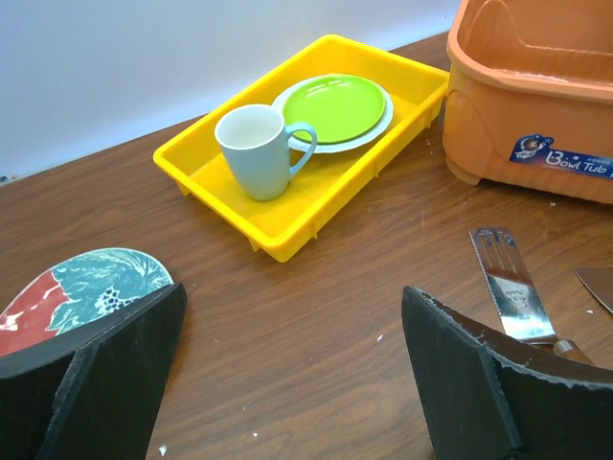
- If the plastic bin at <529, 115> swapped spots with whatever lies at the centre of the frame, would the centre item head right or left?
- right
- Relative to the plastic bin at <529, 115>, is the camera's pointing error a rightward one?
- no
